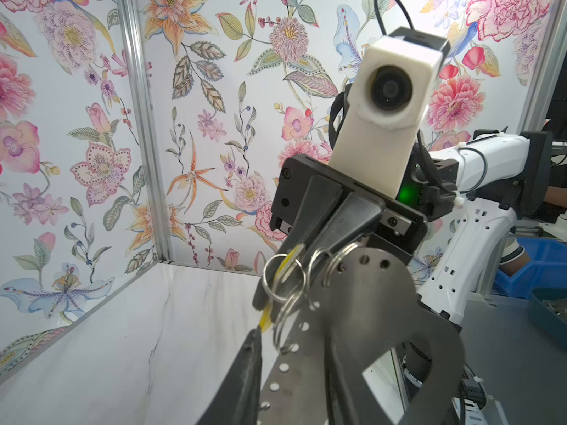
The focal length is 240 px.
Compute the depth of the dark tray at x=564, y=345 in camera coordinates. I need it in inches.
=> 19.4
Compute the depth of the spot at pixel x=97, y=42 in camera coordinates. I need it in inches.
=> 24.1
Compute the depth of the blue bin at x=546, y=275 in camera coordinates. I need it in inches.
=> 24.6
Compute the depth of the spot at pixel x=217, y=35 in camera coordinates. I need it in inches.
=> 25.4
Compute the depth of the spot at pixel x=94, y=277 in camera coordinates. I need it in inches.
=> 26.5
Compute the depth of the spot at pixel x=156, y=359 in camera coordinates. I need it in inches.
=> 19.5
